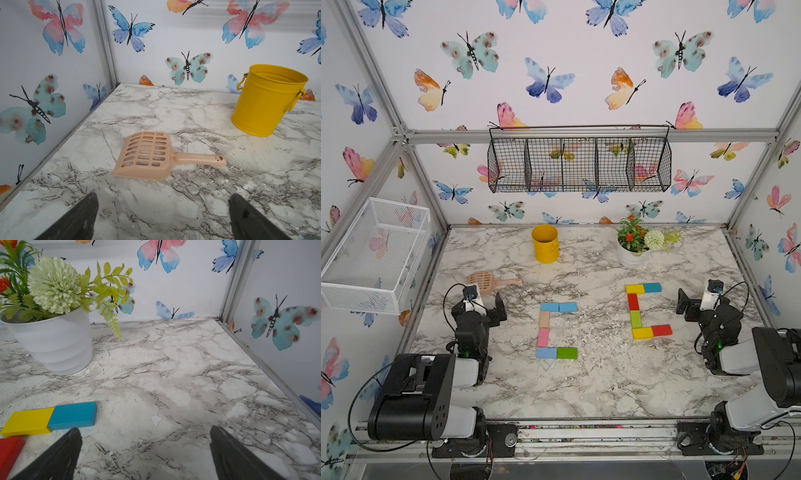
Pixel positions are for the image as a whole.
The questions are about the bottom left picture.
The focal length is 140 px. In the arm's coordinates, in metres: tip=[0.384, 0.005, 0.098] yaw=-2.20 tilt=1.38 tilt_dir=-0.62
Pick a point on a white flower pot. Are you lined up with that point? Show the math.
White flower pot: pixel (53, 342)
Where the gripper would land if lowered vertically: (145, 476)
Gap right in the image ≈ -0.140 m
Gap up in the image ≈ 0.133 m
Image right, in the arm's axes = (cos(yaw), sin(yaw)) = (cos(-2.20), sin(-2.20)) = (-0.589, -0.808)
Image up, in the arm's axes = (-sin(yaw), cos(yaw)) = (0.808, -0.589)
Move = gap right × image right + gap up × image up = -0.140 × (-0.589, -0.808) + 0.133 × (0.808, -0.589) = (0.190, 0.035) m
Goal = tip + move = (0.384, 0.005) + (0.190, 0.035) = (0.574, 0.040) m
Length of the move = √(0.190² + 0.035²) = 0.193 m
Lined up (within 0.02 m)? 0.193 ≥ 0.02, so no
